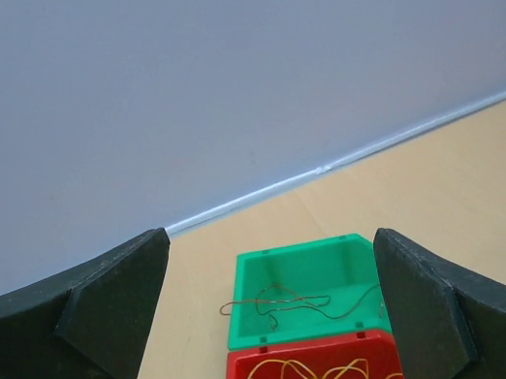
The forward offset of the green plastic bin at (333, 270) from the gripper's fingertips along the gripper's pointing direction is 13.0cm.
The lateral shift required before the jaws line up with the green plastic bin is 6.3cm to the right.
